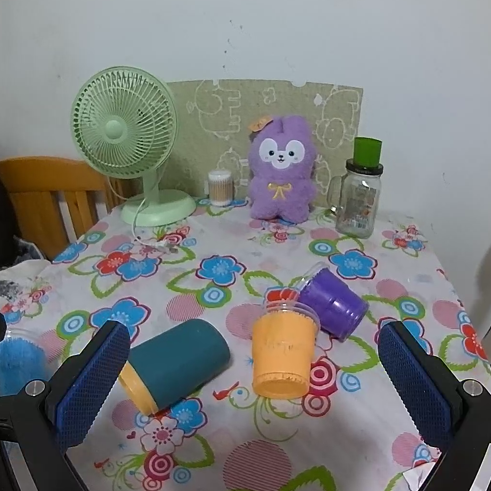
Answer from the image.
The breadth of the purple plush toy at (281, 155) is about 4.9 inches.
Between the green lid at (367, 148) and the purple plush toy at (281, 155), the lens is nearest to the green lid.
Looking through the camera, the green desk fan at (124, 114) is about 17.4 inches away.
